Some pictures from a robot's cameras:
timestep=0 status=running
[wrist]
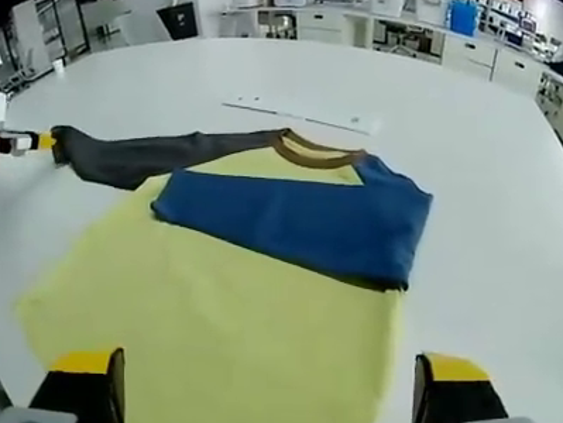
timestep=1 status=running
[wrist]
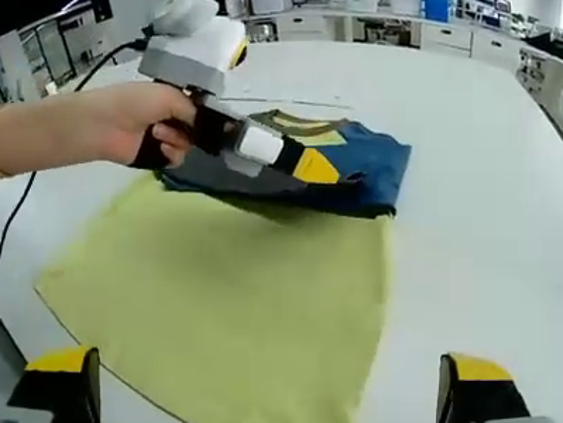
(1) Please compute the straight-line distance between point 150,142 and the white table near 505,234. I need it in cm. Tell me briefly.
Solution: I get 35.2 centimeters.
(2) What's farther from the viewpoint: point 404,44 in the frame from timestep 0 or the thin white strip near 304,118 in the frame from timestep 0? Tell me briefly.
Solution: Point 404,44 in the frame from timestep 0 is farther.
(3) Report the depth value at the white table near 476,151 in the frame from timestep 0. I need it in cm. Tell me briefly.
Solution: About 41.9 centimeters from the camera.
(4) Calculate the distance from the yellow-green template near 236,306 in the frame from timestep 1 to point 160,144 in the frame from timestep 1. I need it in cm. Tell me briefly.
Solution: Somewhere around 14.3 centimeters.
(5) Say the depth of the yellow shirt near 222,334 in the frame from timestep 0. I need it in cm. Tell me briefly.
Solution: Depth: 22.5 centimeters.
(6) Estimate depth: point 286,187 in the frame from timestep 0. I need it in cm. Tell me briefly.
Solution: Depth: 34.9 centimeters.
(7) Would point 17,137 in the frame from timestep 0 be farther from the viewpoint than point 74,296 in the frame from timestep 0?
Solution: Yep
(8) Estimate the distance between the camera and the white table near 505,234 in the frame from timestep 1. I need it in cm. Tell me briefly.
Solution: That's 25.3 centimeters.
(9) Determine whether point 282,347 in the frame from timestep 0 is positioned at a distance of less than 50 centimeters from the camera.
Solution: Yep
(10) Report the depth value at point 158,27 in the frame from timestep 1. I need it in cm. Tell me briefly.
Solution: Maybe 17.1 centimeters.
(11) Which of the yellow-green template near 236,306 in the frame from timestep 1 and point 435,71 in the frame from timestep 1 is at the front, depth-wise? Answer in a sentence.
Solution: The nearer one is the yellow-green template near 236,306 in the frame from timestep 1.
